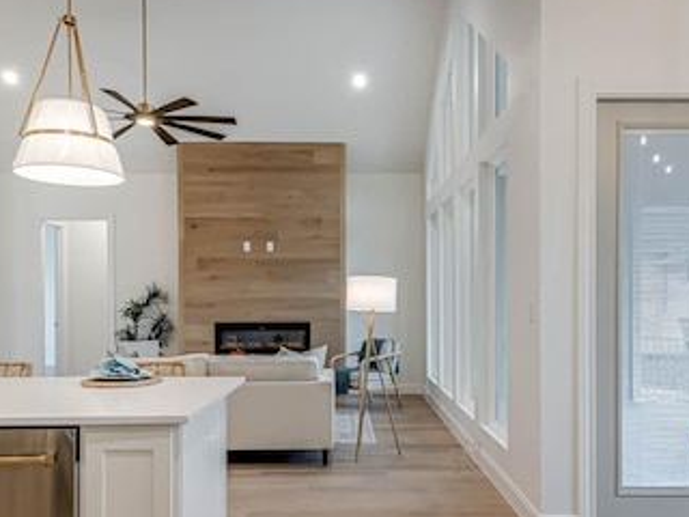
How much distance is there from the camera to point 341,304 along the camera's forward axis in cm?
832

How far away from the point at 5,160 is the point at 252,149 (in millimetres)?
3257

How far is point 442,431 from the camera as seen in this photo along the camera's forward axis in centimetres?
611

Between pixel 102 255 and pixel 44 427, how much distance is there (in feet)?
26.6

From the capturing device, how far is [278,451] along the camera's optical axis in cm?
509

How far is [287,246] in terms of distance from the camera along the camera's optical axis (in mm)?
8359

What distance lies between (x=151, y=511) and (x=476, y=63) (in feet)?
14.6

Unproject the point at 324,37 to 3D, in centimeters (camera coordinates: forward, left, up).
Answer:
(744, 22, 248)

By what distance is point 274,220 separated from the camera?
27.4ft

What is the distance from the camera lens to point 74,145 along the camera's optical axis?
103 inches

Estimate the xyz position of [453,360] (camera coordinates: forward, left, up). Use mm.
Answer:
(6448, -1109, -1049)

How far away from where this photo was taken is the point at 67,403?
7.91 ft

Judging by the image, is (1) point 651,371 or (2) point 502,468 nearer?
(1) point 651,371

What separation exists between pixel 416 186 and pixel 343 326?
2286 millimetres

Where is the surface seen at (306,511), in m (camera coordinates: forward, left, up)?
(3.84, 0.23, -1.55)

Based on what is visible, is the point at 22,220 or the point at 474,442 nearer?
the point at 474,442

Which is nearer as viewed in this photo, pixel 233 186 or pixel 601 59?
pixel 601 59

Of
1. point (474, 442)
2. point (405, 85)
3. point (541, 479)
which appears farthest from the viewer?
point (405, 85)

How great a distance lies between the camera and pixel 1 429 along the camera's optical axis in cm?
220

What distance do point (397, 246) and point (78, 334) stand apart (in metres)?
4.92

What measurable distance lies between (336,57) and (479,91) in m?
2.79

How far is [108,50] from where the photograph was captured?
7529 mm

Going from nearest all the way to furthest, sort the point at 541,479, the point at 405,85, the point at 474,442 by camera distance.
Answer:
the point at 541,479
the point at 474,442
the point at 405,85
